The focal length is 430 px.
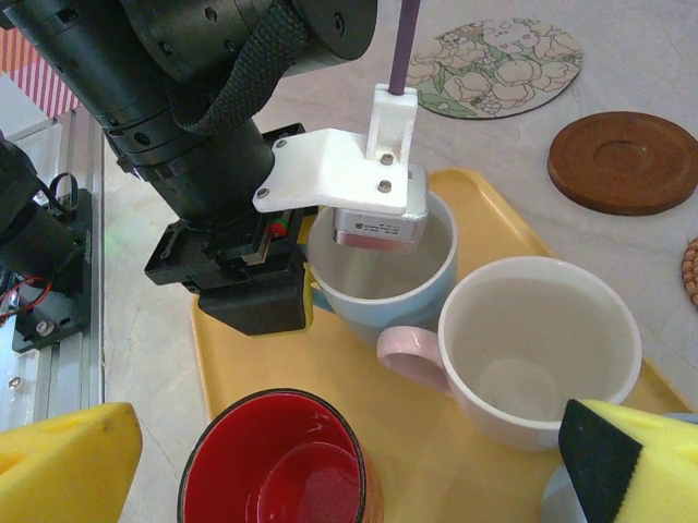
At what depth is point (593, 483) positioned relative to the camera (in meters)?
0.083

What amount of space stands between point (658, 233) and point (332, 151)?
10.48 inches

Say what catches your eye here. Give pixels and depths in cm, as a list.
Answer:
- pink handle [413, 344]: 21.0 cm
- red cup [277, 467]: 26.4 cm

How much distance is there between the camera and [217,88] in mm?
151

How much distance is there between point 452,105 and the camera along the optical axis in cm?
44.0

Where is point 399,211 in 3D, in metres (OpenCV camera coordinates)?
(0.023, -0.021, 0.179)

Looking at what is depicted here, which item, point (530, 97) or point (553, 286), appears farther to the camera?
point (530, 97)

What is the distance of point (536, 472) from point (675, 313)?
0.464 ft

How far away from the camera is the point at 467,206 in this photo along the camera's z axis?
0.360m

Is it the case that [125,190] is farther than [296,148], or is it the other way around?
[125,190]

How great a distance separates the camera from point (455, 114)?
1.411 ft

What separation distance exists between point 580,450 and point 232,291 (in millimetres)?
172

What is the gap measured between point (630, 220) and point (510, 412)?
180mm

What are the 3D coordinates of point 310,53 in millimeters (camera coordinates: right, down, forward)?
(-10, -64, 130)

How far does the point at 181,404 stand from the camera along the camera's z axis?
321 mm

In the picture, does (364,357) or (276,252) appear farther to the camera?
(364,357)

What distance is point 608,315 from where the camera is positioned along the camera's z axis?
0.189 m

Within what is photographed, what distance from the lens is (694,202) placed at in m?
0.318
